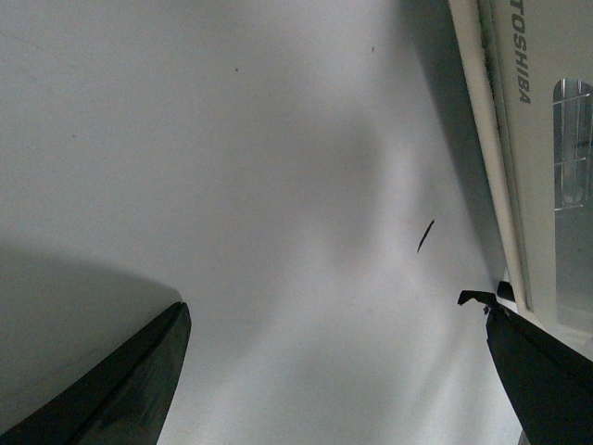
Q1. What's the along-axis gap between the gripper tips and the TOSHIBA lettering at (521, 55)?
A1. 2.3in.

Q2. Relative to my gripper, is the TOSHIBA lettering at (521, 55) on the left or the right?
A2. Right.

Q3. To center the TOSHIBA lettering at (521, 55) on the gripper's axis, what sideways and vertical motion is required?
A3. Right: 2.7in and up: 2.3in.

